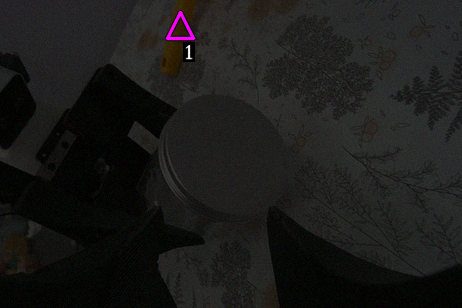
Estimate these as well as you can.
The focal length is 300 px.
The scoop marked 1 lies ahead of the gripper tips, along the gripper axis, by 34.5 cm.
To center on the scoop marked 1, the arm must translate left.
